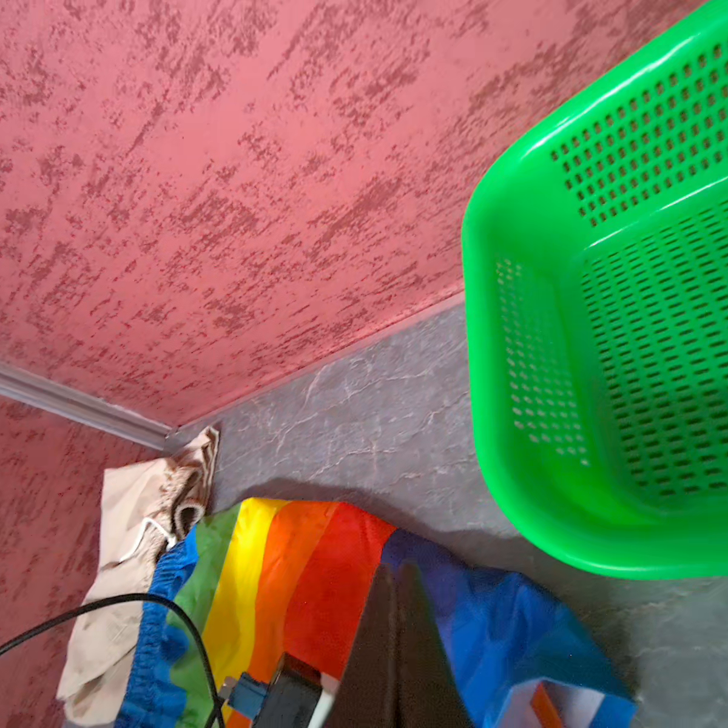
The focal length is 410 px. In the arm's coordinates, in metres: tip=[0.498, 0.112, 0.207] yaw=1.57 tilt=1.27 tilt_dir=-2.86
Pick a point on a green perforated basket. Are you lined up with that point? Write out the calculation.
Green perforated basket: pixel (634, 554)
Going straight down, the gripper lands at: (636, 653)
Offset right in the picture ≈ 0.035 m
Offset up in the picture ≈ 0.018 m
Picture right, in the arm's axes = (cos(yaw), sin(yaw)) = (cos(1.57), sin(1.57)) = (0.001, 1.000)
Picture up, in the arm's axes = (-sin(yaw), cos(yaw)) = (-1.000, 0.001)
Move = offset right · picture right + offset up · picture up = 0.035 · (0.001, 1.000) + 0.018 · (-1.000, 0.001) = (-0.018, 0.035) m
Target = tip + move = (0.498, 0.112) + (-0.018, 0.035) = (0.480, 0.147) m
Length of the move = √((-0.018)² + 0.035²) = 0.039 m
Lined up (within 0.02 m)? 0.039 ≥ 0.02, so no
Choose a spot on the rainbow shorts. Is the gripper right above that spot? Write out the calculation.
Rainbow shorts: pixel (295, 568)
Going straight down, the gripper lands at: (636, 653)
Offset right in the picture ≈ -0.224 m
Offset up in the picture ≈ 0.066 m
Picture right, in the arm's axes = (cos(yaw), sin(yaw)) = (cos(1.57), sin(1.57)) = (0.001, 1.000)
Picture up, in the arm's axes = (-sin(yaw), cos(yaw)) = (-1.000, 0.001)
Move = offset right · picture right + offset up · picture up = -0.224 · (0.001, 1.000) + 0.066 · (-1.000, 0.001) = (-0.066, -0.224) m
Target = tip + move = (0.498, 0.112) + (-0.066, -0.224) = (0.432, -0.112) m
Length of the move = √((-0.066)² + (-0.224)²) = 0.234 m
Lined up (within 0.02 m)? 0.234 ≥ 0.02, so no
